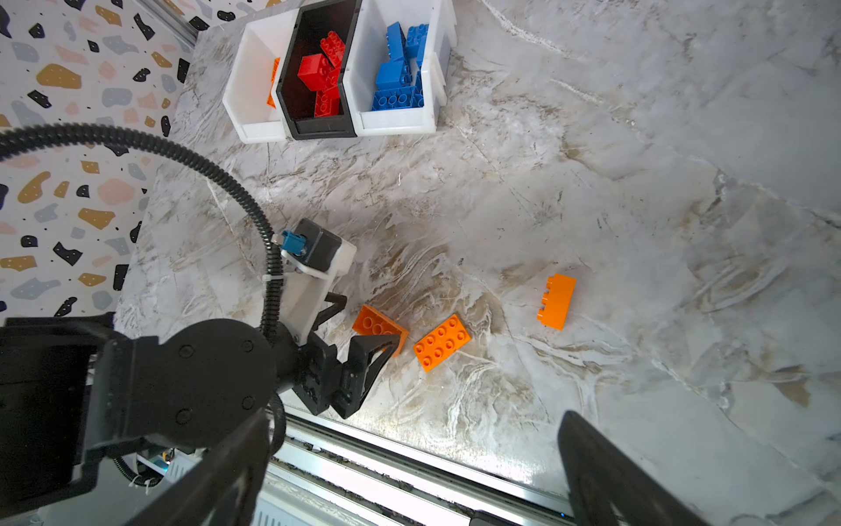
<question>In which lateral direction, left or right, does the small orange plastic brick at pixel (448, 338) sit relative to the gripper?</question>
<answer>Right.</answer>
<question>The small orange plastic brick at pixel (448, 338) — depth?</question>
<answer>33 centimetres.</answer>
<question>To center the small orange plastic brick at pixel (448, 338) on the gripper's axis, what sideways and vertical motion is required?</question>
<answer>Right 4 centimetres and down 13 centimetres.</answer>
